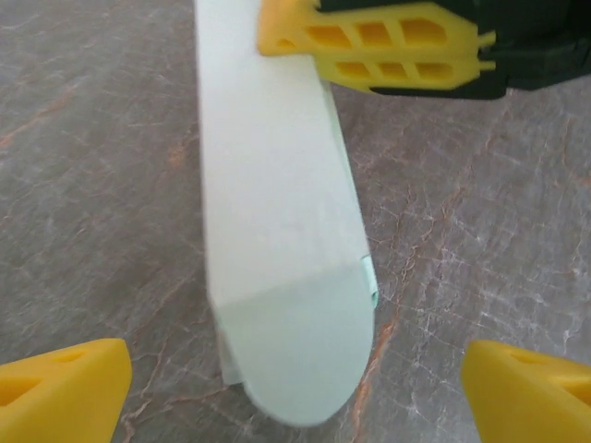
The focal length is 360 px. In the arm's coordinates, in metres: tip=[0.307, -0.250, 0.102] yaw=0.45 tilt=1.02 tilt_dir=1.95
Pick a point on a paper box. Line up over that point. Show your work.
Paper box: pixel (277, 231)
Spot straight below the gripper: (295, 356)
Offset right in the picture ~ -0.006 m
Offset up in the picture ~ 0.024 m
Picture right, in the arm's axes = (cos(yaw), sin(yaw)) = (cos(0.45), sin(0.45)) = (0.900, 0.435)
Picture up, in the arm's axes = (-sin(yaw), cos(yaw)) = (-0.435, 0.900)
Move = offset right * picture right + offset up * picture up = -0.006 * (0.900, 0.435) + 0.024 * (-0.435, 0.900) = (-0.016, 0.019) m
Target = tip + move = (0.307, -0.250) + (-0.016, 0.019) = (0.291, -0.231) m
Length of the move = sqrt((-0.016)**2 + 0.019**2) = 0.025 m
Lined up before the move (within 0.02 m)? 0.025 >= 0.02, so no
